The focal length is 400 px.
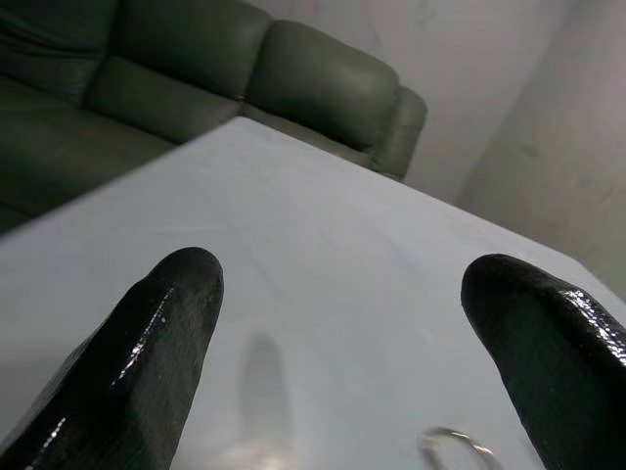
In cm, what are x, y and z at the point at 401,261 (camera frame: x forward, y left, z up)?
(44.7, -9.4, -3.3)

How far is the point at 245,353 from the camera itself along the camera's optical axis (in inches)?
8.81

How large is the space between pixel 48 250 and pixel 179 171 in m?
0.200

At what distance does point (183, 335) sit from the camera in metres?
0.074

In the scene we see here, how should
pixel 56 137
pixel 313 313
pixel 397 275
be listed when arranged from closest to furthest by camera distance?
pixel 313 313
pixel 397 275
pixel 56 137

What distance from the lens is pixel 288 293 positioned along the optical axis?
0.973 ft

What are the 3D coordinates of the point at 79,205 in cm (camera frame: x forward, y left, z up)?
(28.9, 17.6, 2.0)

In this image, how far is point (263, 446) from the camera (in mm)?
178

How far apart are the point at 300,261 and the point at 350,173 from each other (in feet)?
1.405

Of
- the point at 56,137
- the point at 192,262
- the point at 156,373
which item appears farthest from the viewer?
the point at 56,137

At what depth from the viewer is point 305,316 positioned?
0.279 metres

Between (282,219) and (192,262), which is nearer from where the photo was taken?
(192,262)

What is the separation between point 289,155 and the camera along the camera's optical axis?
682mm

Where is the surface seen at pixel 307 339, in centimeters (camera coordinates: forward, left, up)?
(25.8, 0.7, -6.9)

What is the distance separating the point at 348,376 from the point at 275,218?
0.679 feet

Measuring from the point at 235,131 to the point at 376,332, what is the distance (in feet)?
1.581

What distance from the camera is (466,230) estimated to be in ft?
2.318

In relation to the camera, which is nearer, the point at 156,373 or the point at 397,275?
the point at 156,373

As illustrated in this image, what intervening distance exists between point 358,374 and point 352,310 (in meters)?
0.070

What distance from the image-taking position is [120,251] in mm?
260

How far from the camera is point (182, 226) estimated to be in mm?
321

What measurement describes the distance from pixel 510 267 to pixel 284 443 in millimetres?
144

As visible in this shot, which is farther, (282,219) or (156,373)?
(282,219)
